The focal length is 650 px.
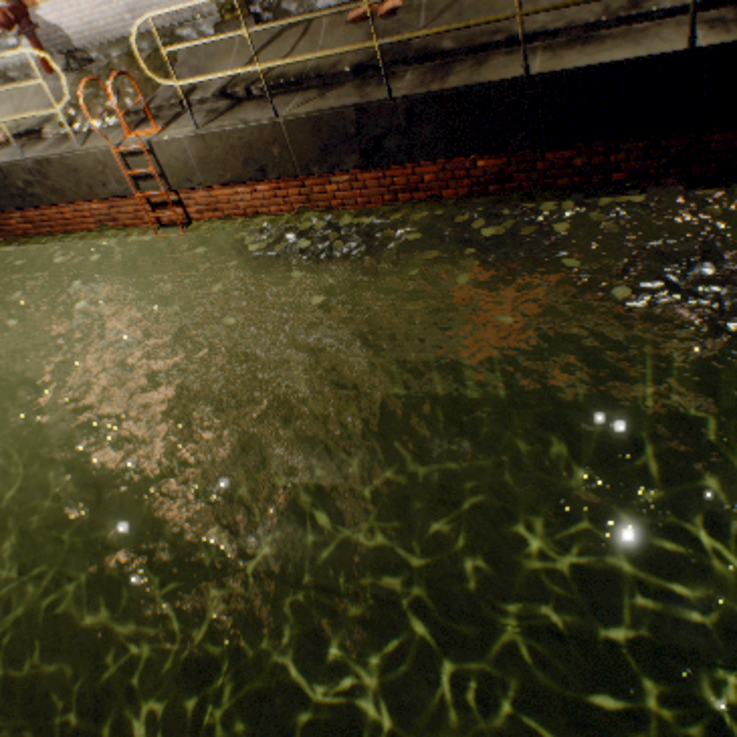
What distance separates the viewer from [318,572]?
858 cm

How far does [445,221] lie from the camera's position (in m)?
6.91

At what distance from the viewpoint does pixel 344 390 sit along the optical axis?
9.44 metres

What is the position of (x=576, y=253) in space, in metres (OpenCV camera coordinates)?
(2.10, -1.24, 6.85)

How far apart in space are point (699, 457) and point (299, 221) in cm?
518

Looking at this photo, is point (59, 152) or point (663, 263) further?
point (59, 152)

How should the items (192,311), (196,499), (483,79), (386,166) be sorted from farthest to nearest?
(196,499)
(192,311)
(386,166)
(483,79)

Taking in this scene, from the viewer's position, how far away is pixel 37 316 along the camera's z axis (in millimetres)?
10059

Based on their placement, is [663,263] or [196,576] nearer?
[663,263]

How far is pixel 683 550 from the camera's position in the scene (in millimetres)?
7727

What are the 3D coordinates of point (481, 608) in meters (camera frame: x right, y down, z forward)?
(1.17, 2.54, 7.88)

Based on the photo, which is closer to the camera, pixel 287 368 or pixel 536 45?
pixel 536 45

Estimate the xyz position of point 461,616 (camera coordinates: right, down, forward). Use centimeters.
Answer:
(96, 267, 797)

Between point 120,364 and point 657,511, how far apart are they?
7.83 m

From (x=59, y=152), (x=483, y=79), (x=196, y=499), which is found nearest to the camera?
(x=483, y=79)

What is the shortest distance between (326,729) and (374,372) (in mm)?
4038

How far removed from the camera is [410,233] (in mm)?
6433

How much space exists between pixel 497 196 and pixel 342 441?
427 cm

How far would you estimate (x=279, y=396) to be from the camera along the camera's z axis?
31.8 ft

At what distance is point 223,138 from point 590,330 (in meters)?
4.60

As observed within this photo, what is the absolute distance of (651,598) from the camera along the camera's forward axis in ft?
24.8

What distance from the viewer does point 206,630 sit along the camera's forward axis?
849cm

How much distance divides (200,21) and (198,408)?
19.0 ft
